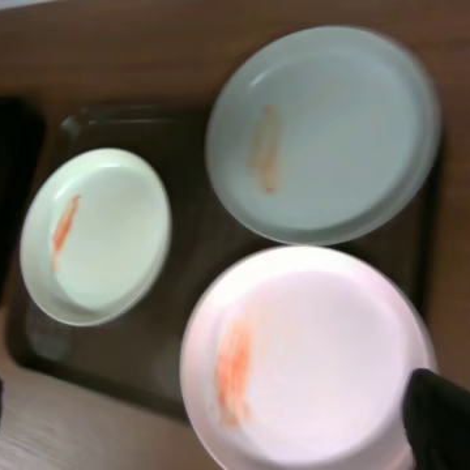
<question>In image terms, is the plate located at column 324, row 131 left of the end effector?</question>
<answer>No</answer>
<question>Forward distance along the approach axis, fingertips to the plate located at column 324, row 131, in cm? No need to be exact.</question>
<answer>30 centimeters</answer>
